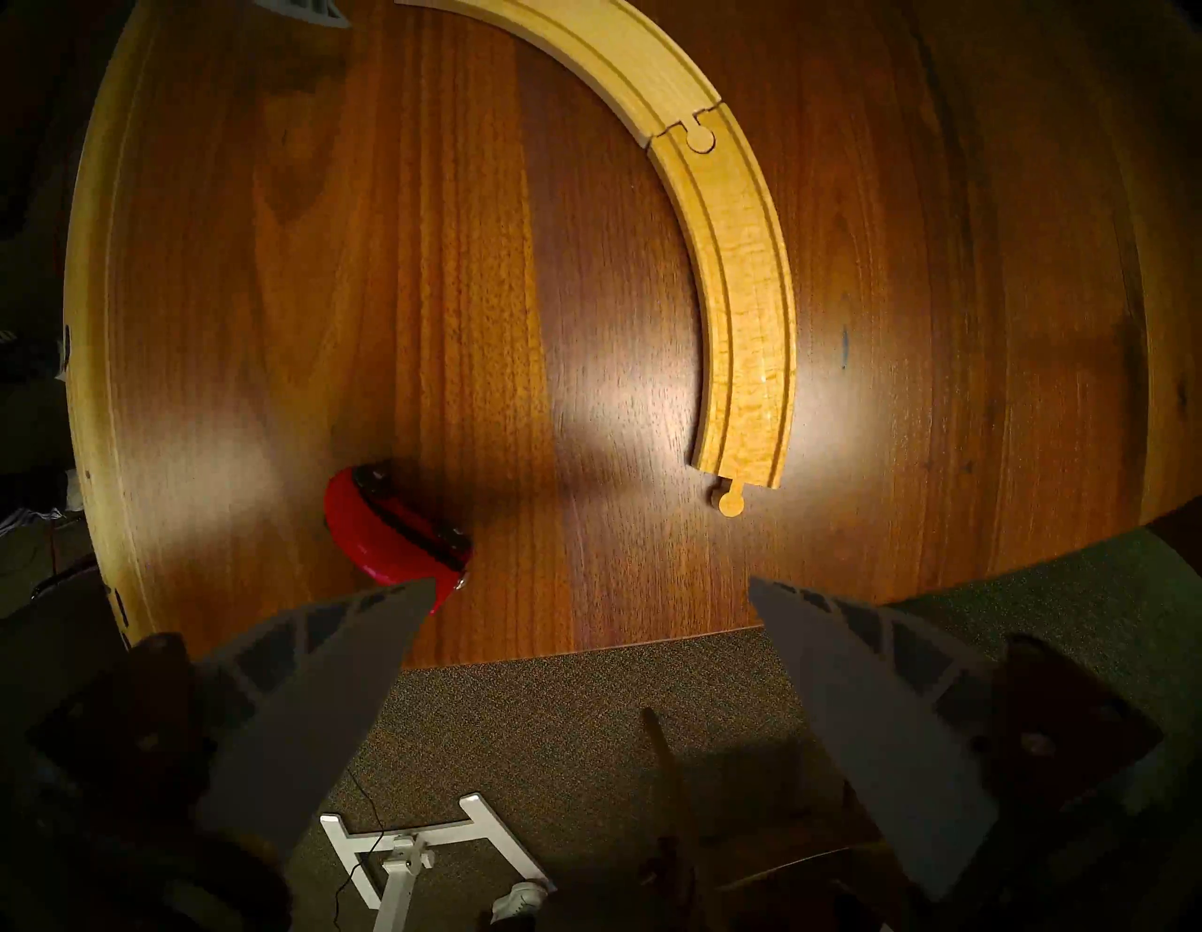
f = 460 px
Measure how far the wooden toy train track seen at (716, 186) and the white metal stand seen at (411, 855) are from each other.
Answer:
About 1546 millimeters apart.
